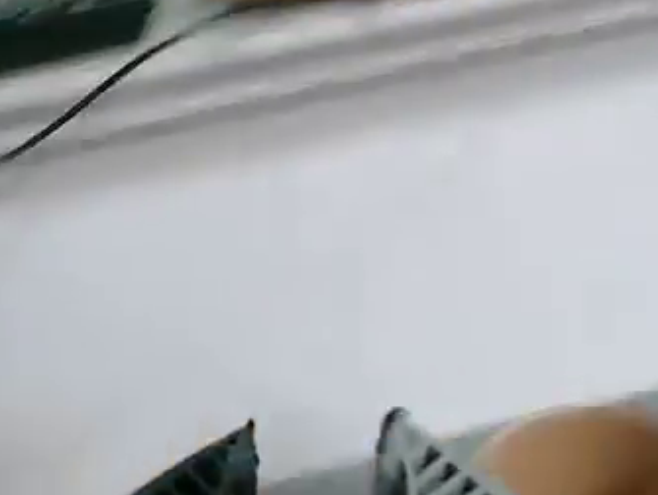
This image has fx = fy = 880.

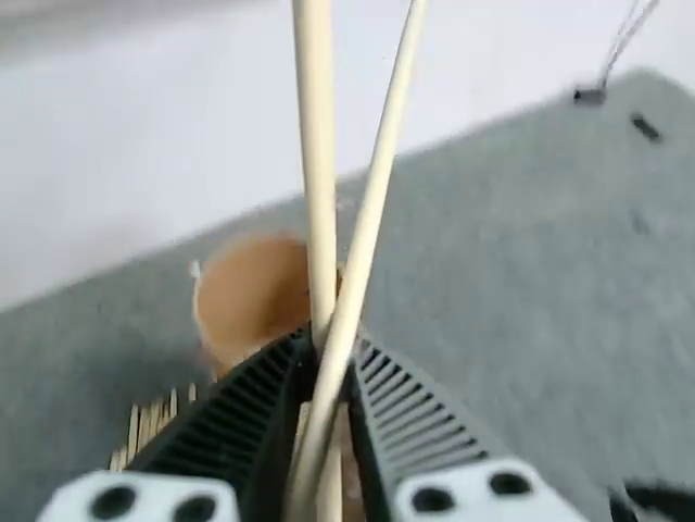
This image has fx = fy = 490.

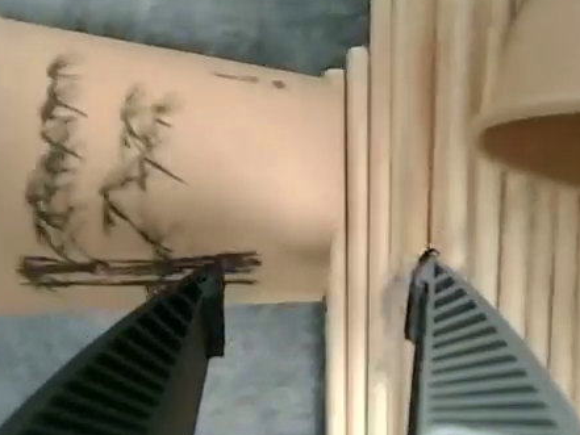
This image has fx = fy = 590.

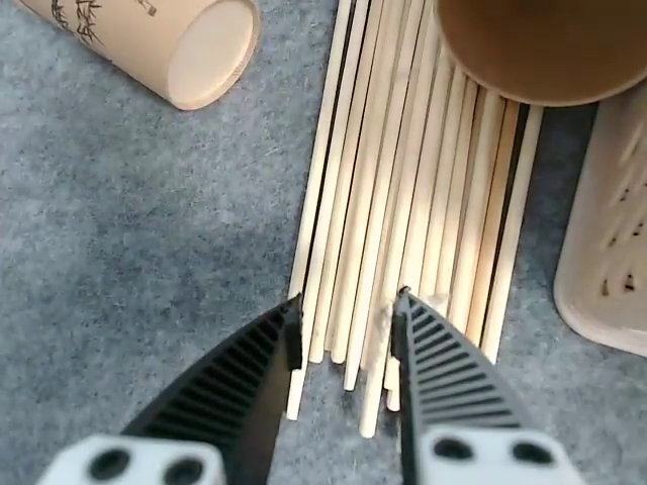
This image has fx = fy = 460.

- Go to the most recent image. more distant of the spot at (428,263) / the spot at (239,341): the spot at (428,263)
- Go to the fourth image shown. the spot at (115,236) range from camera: 202 mm
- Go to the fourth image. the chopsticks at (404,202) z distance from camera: 184 mm
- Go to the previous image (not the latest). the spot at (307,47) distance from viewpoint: 154 mm
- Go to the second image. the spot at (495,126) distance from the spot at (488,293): 253 mm
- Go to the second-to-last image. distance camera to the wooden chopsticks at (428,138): 157 mm
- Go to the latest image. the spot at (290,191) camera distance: 195 mm
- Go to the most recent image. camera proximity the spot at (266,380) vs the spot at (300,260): the spot at (266,380)
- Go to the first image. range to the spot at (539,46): 444 mm
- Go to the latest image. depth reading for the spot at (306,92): 203 mm
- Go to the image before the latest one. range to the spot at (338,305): 168 mm
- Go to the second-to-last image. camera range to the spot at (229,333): 173 mm
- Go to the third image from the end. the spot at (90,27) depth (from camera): 349 mm
